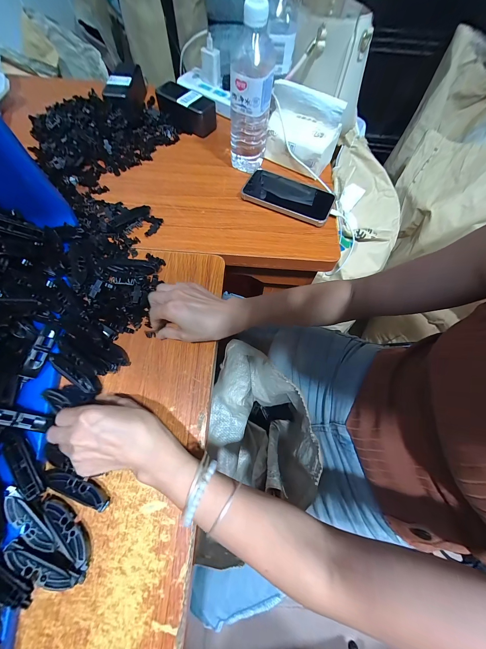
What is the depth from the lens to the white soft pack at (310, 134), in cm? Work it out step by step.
Edge pixels: (314, 89), (288, 168)
Real size across the view ~ 15.5 cm
Size in the image = sqrt((314 - 288)**2 + (168 - 89)**2) = 83 px
Focal length ~ 240 px
Depth = focal length * real size / size in the image = 240 * 15.5 / 83 = 44.8 cm
